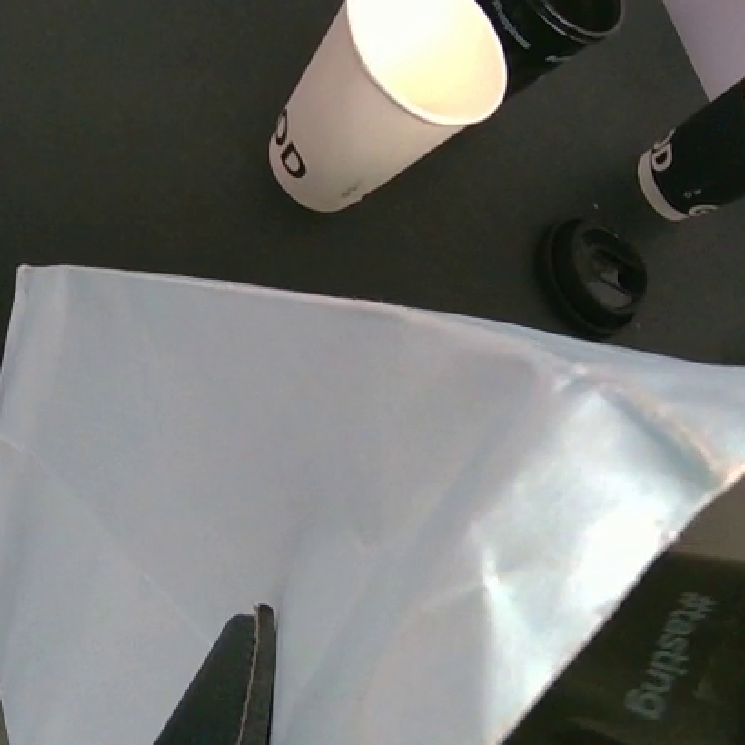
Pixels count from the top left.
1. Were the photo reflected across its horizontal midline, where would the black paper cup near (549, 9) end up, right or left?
right
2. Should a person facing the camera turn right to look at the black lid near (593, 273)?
no
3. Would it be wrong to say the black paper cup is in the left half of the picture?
yes
